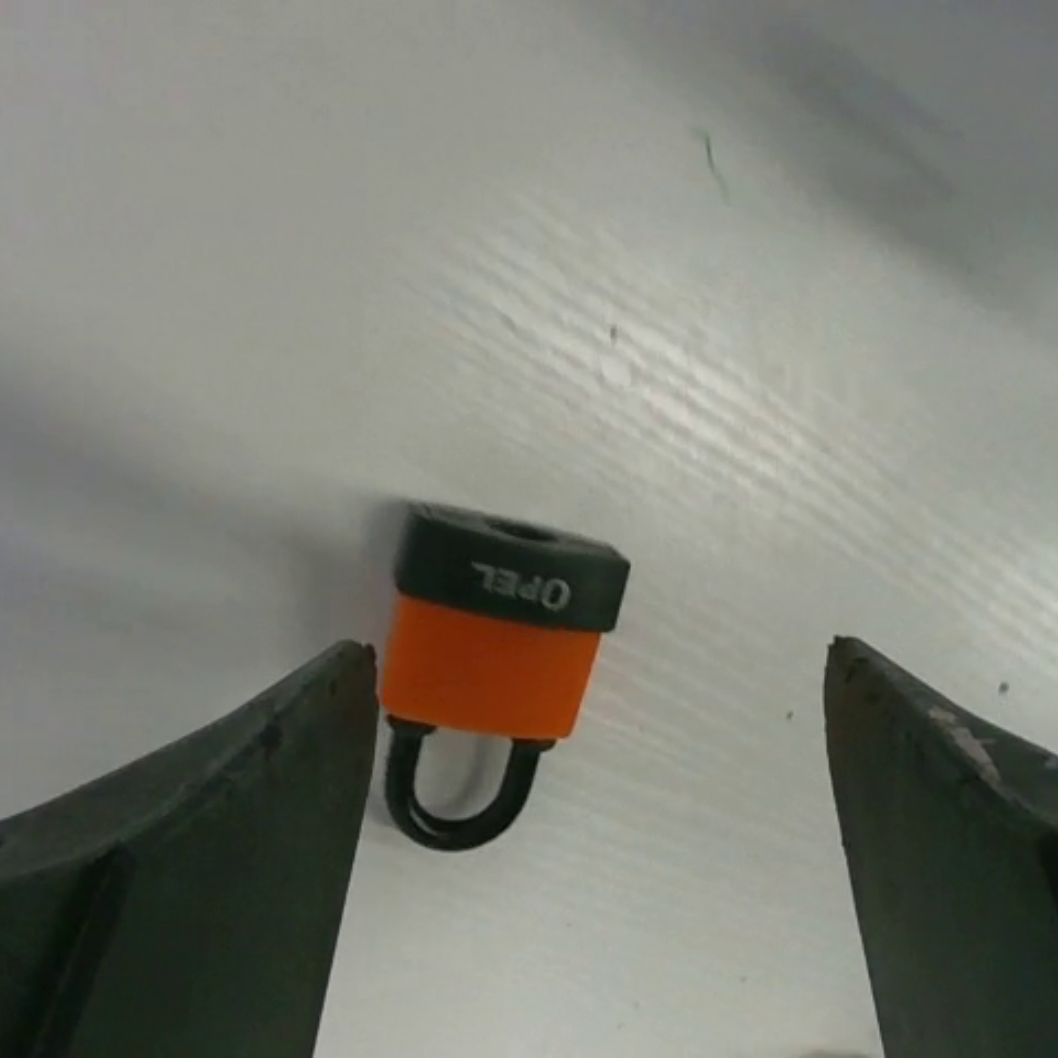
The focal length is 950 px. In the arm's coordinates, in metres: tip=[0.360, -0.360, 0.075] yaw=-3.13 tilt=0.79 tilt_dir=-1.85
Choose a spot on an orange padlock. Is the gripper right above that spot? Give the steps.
Orange padlock: pixel (508, 585)
Where the gripper would land: (542, 600)
Gap right in the image ≈ -0.007 m
Gap up in the image ≈ 0.003 m
Image right, in the arm's axes = (cos(yaw), sin(yaw)) = (cos(-3.13), sin(-3.13)) = (-1.000, -0.012)
Image up, in the arm's axes = (-sin(yaw), cos(yaw)) = (0.012, -1.000)
Move = gap right × image right + gap up × image up = -0.007 × (-1.000, -0.012) + 0.003 × (0.012, -1.000) = (0.007, -0.003) m
New position = tip + move = (0.360, -0.360) + (0.007, -0.003) = (0.367, -0.363) m
Distance to move = √(0.007² + (-0.003)²) = 0.008 m
Lined up (within 0.02 m)? 0.008 < 0.02, so yes
